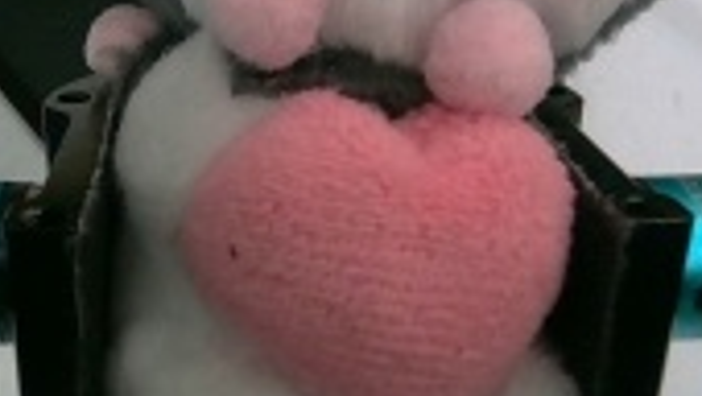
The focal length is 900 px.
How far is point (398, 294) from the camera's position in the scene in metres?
0.074

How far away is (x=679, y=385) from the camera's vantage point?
26.3 centimetres

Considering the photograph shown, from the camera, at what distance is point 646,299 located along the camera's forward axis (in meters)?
0.083

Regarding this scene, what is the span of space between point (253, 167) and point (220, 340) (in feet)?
0.053

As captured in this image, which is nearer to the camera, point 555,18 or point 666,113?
point 555,18

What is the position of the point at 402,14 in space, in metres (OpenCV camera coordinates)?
(0.004, -0.016, 0.077)

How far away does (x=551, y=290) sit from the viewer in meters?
0.083

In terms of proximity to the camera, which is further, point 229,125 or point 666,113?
point 666,113

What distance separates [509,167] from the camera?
79 millimetres

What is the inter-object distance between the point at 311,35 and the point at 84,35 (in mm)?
232

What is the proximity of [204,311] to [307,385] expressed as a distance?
1.1 centimetres

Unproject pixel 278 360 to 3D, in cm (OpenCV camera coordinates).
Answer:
(-0.6, 1.4, 7.8)

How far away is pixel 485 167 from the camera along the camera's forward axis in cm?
7.8

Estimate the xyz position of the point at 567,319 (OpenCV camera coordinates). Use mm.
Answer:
(20, 11, 89)

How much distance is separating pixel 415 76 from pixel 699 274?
0.102 feet

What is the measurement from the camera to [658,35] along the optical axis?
30.4 cm

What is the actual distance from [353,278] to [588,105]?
234mm

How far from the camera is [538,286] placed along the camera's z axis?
0.080 m

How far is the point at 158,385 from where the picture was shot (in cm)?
8.0
